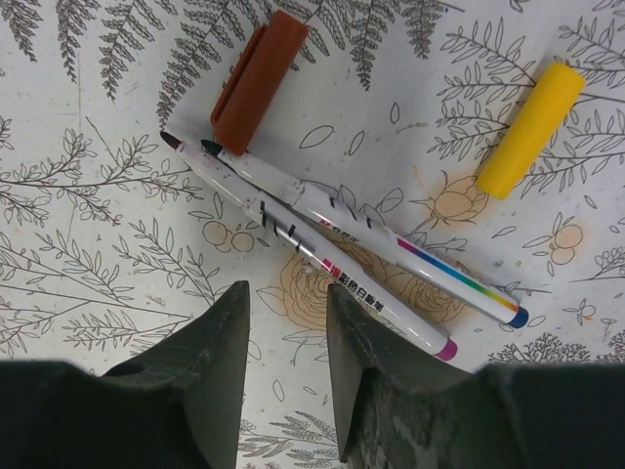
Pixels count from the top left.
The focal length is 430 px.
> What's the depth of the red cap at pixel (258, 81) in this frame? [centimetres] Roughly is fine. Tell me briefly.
The red cap at pixel (258, 81) sits 12 cm from the camera.
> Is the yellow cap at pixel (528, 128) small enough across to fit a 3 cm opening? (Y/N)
Y
